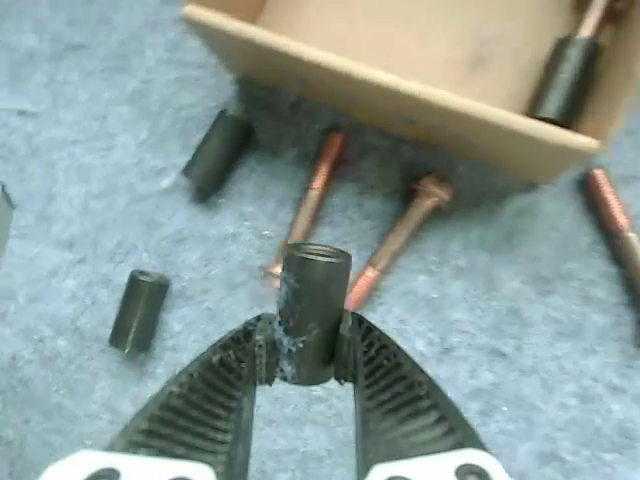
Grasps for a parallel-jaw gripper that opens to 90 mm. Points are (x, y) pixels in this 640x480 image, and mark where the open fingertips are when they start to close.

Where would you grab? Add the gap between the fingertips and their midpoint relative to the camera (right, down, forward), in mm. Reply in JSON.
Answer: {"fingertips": [[112, 298], [183, 322]], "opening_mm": 38, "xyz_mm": [-86, 33, 212]}

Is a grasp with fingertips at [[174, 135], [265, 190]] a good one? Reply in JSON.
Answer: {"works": true}

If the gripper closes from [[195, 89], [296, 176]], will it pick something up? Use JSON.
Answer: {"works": false, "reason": "blocked"}

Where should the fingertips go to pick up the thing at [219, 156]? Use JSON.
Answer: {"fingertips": [[191, 133], [257, 176]]}

